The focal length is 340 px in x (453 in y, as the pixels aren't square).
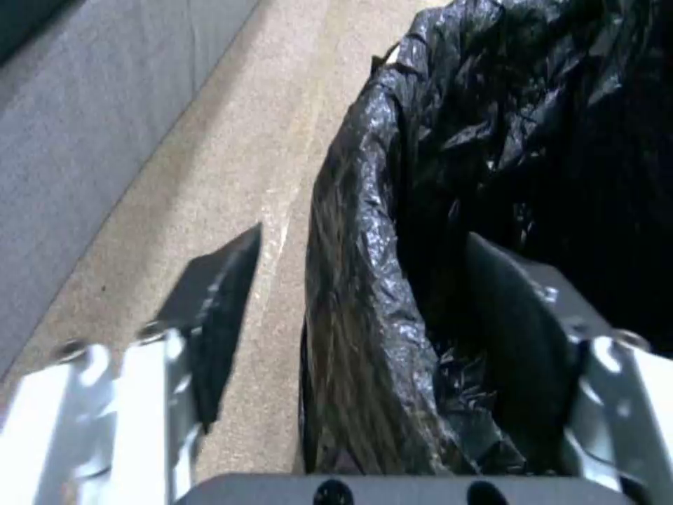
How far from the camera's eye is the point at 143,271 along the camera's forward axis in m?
0.403

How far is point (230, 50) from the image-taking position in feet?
2.030

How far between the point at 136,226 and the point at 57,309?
0.349 ft

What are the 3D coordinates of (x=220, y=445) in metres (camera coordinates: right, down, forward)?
(-0.113, 0.141, 0.328)

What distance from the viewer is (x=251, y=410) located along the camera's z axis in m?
0.344

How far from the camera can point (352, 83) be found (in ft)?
1.962

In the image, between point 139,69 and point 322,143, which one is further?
point 322,143

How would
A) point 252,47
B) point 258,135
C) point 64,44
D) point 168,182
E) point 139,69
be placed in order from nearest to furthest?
point 64,44, point 139,69, point 168,182, point 258,135, point 252,47

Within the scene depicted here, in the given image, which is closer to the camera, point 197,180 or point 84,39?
point 84,39

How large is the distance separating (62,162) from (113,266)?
4.30 inches

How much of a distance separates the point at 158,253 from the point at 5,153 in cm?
16.4

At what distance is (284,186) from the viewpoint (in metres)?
0.481

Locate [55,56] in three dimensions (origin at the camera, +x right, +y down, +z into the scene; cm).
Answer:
(-24.7, -12.8, 29.6)

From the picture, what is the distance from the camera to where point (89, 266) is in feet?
1.318

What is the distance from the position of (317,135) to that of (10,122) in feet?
1.161

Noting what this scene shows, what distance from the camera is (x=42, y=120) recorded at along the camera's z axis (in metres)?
0.296

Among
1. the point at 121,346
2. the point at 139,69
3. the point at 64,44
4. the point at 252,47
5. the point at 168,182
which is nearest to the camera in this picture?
the point at 64,44

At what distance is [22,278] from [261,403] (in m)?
0.240

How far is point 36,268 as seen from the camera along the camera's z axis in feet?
1.072

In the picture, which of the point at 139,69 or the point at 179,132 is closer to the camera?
the point at 139,69

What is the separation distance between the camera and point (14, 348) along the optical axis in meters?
0.323

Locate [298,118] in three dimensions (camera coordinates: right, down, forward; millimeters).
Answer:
(-62, -159, 547)

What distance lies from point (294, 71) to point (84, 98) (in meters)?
0.344
